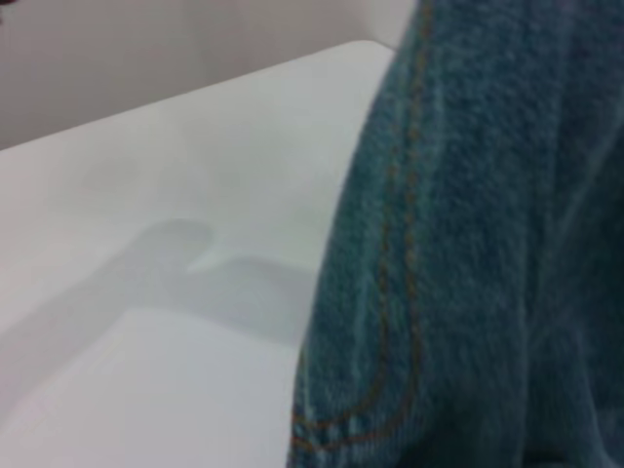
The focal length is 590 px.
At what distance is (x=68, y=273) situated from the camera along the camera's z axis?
424mm

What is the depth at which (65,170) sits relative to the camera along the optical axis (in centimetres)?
54.3

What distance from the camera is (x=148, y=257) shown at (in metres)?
0.425

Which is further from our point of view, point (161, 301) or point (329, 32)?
point (329, 32)

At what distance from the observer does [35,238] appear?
1.525 ft

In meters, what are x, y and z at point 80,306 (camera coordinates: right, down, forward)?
(-0.158, 0.047, 0.394)

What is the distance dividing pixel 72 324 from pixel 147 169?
0.184 metres

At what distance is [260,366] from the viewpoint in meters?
0.333

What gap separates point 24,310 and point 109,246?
0.240 feet

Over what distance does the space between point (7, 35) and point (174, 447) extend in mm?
620

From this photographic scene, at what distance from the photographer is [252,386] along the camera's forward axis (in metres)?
0.323

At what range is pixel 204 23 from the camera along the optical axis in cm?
85.4

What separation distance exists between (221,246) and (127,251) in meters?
0.072

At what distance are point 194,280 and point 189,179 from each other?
13.0cm

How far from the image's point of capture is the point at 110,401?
0.329 m

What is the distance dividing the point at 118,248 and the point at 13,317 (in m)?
0.083

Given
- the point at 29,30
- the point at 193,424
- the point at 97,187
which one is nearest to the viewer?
the point at 193,424

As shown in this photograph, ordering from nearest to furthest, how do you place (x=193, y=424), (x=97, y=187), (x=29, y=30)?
(x=193, y=424), (x=97, y=187), (x=29, y=30)

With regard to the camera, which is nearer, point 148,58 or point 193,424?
point 193,424

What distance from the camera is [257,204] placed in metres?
0.458

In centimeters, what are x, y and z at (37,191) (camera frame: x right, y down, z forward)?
(-24.5, -3.8, 52.0)

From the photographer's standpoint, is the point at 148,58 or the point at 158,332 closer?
the point at 158,332

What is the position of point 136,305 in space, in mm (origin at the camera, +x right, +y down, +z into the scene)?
(-119, 46, 386)
